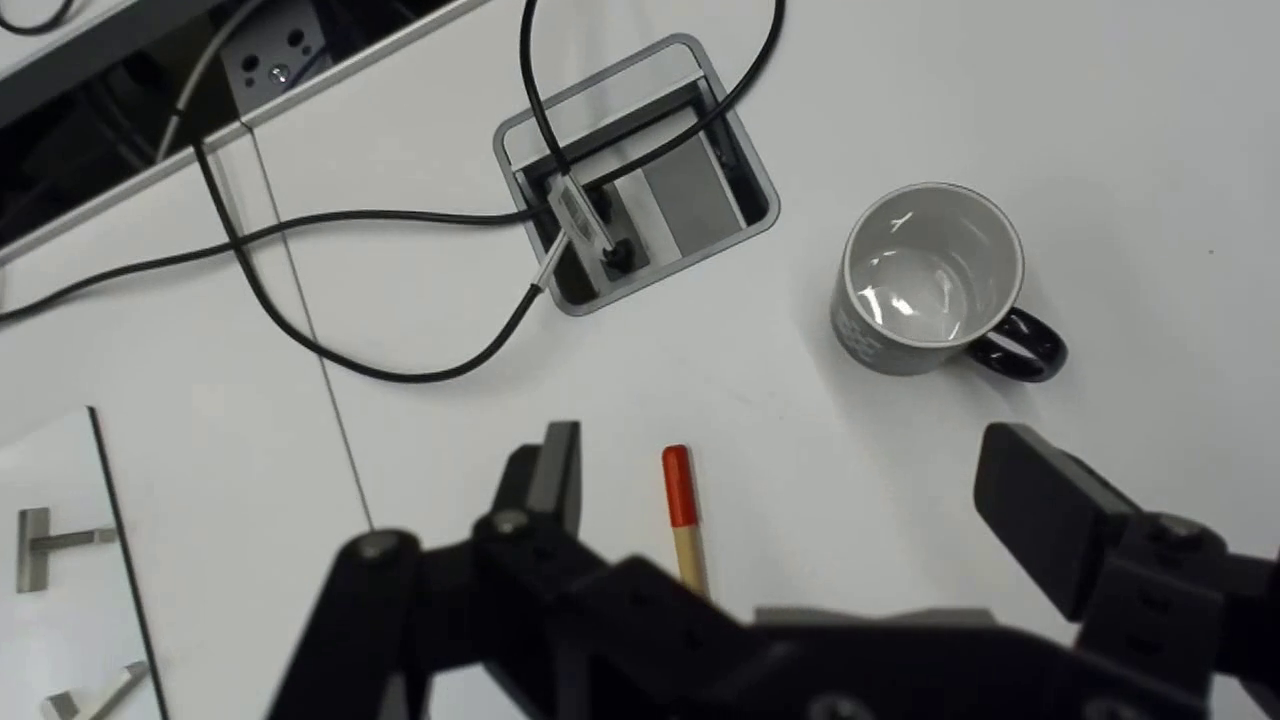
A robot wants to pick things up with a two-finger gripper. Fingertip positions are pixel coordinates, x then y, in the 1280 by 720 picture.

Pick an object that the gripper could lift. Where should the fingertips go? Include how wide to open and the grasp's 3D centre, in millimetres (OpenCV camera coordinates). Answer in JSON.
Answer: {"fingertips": [[655, 515], [715, 508]], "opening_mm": 38, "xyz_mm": [28, 93, 452]}

